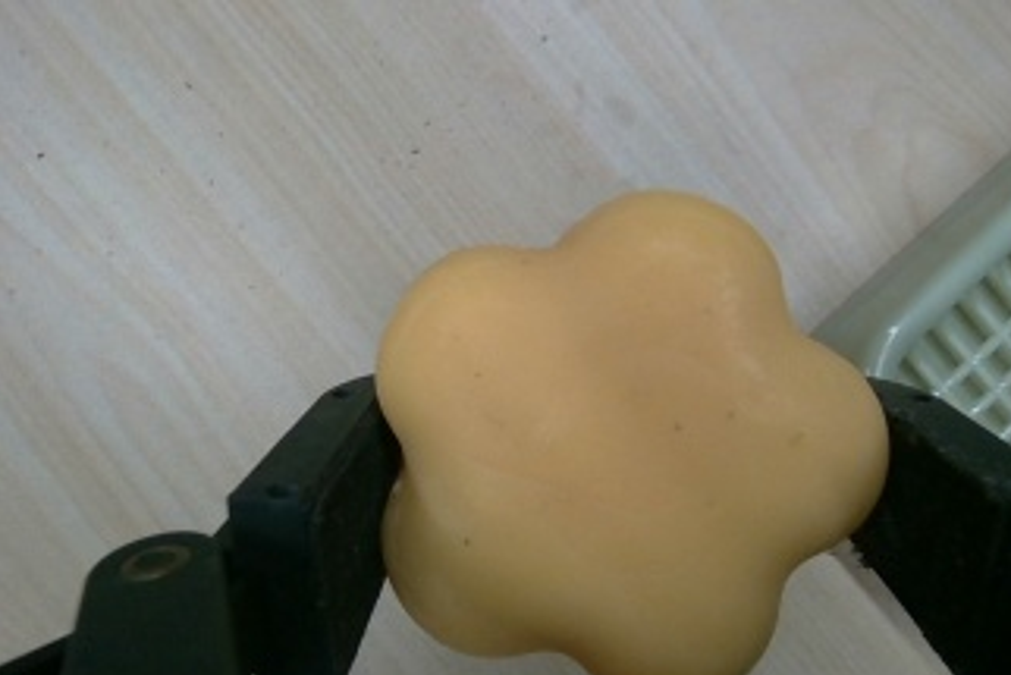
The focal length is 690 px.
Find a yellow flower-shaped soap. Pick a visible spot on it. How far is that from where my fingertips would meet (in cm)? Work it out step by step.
Where the fingertips would meet: at (614, 416), depth: about 11.2 cm
Yellow flower-shaped soap: at (642, 434), depth: about 7.5 cm
Forward = object depth - fingertip depth = 7.5 - 11.2 = -3.7 cm
Right of the fingertips: about 0.0 cm
Down from the fingertips: about 0.0 cm
Total distance = sqrt(forward^2 + right^2 + down^2) = sqrt((-3.7)^2 + 0.0^2 + 0.0^2) = 3.7 cm
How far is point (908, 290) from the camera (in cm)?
14.2
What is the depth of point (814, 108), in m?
0.17
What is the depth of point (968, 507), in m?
0.07
